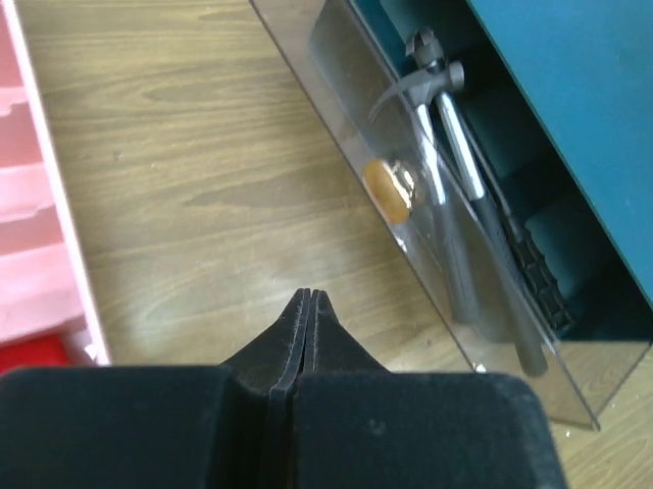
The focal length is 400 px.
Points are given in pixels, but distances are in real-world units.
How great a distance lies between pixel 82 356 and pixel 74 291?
54 mm

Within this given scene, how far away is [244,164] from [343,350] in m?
0.270

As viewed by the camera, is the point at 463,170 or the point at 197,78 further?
the point at 197,78

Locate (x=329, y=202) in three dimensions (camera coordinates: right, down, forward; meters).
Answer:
(0.000, -0.041, 0.352)

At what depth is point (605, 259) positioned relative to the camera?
33.0 centimetres

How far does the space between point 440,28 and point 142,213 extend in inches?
10.70

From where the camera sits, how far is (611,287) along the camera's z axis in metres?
0.315

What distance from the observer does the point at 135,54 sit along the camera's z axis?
12.53 inches

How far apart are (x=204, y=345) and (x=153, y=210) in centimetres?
10.8

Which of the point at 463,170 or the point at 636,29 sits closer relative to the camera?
the point at 463,170

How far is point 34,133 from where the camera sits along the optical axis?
233mm

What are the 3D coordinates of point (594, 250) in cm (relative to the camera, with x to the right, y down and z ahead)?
(22.0, 0.1, 32.8)

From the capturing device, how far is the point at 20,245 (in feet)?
0.815

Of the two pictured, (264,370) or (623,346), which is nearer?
(264,370)

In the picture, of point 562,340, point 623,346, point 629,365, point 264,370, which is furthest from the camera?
point 562,340

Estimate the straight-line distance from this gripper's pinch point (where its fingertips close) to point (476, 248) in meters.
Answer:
0.114

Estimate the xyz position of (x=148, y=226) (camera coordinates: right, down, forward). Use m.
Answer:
(-0.134, -0.017, 0.294)

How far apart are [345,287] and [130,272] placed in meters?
0.166

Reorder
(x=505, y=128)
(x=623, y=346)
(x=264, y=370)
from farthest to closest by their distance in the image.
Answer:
1. (x=505, y=128)
2. (x=623, y=346)
3. (x=264, y=370)

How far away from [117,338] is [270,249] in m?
0.127

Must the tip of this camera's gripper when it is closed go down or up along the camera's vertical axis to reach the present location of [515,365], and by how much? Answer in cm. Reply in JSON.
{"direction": "down", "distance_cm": 4.9}

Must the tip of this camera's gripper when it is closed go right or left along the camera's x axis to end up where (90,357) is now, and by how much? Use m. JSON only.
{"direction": "left", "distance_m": 0.134}

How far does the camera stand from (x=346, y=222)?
354 millimetres

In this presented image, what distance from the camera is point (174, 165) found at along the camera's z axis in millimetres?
311

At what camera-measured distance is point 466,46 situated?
32.4cm

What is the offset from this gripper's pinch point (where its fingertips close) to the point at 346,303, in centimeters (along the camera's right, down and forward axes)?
(2.1, 2.6, 18.8)

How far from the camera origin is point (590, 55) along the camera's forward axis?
0.879 feet
